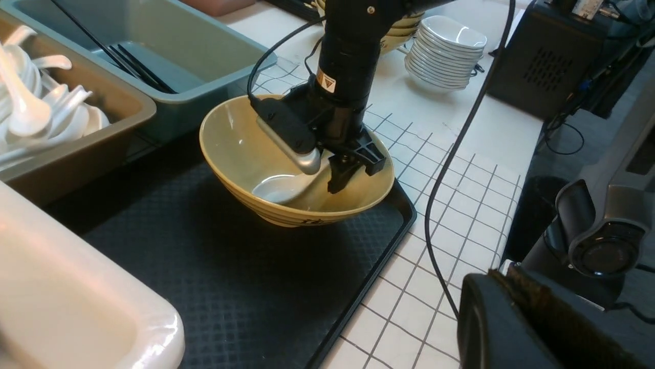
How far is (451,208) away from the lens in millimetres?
602

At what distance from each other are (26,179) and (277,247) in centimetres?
22.8

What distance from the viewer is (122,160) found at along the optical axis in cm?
50.9

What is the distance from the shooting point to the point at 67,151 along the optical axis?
1.335 ft

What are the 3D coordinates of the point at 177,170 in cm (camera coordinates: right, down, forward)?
(-17.5, -2.2, 53.8)

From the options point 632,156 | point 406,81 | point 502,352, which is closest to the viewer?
point 502,352

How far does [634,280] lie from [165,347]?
1.717 ft

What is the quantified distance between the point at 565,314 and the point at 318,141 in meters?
0.386

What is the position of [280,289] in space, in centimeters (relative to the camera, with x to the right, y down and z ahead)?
(-4.6, 9.4, 43.8)

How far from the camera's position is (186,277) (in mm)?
427

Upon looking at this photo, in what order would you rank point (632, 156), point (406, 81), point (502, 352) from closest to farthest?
point (502, 352) < point (632, 156) < point (406, 81)

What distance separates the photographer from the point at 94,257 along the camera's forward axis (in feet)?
0.953

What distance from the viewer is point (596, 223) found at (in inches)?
18.86

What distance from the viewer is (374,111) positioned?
0.762 m

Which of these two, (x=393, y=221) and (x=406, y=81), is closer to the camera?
(x=393, y=221)

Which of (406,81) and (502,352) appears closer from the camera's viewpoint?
(502,352)

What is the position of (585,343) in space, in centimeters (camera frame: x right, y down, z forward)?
(4.7, 2.8, 8.6)

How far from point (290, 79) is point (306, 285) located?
428 mm

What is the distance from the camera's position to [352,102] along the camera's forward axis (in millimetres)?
450

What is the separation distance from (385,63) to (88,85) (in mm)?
557

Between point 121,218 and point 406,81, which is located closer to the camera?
point 121,218

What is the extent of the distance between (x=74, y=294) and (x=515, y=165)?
61.8cm

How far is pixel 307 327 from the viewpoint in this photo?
41.8 centimetres
